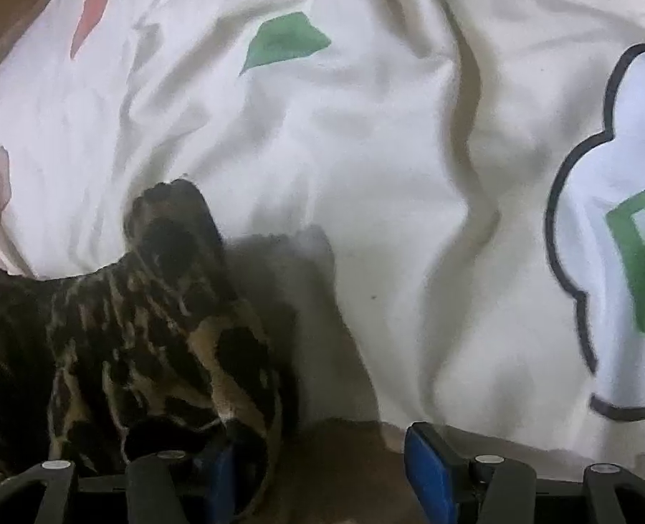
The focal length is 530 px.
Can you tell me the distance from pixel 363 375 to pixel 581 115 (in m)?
0.114

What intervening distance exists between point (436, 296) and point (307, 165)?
77 millimetres

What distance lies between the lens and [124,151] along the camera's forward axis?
0.908ft

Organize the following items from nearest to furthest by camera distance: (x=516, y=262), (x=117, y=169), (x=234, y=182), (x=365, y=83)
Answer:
1. (x=516, y=262)
2. (x=365, y=83)
3. (x=234, y=182)
4. (x=117, y=169)

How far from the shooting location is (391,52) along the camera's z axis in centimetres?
18.2

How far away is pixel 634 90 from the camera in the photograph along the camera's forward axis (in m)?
0.143

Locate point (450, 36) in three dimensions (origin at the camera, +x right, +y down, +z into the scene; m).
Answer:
(0.045, -0.082, 0.177)

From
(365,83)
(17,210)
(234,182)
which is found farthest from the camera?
(17,210)

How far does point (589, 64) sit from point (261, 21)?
0.153 metres

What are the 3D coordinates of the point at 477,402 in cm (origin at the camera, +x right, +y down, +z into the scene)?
(4.8, 4.3, 15.6)

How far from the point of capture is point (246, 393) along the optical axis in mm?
133

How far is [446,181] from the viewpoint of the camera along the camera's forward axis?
0.167 m

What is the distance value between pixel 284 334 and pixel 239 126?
3.77 inches

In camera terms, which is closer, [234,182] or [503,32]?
[503,32]

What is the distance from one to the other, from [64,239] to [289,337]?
0.609 ft

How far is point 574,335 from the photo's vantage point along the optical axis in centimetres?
14.7

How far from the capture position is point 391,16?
18.5 cm

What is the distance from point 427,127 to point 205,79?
13.1 cm

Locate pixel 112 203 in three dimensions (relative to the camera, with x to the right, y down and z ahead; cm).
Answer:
(-11.4, -3.3, 27.4)

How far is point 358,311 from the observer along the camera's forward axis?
18.0 centimetres

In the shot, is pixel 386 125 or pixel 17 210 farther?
pixel 17 210

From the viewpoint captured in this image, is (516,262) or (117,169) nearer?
(516,262)

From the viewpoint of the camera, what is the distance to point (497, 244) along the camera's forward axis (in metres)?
0.167
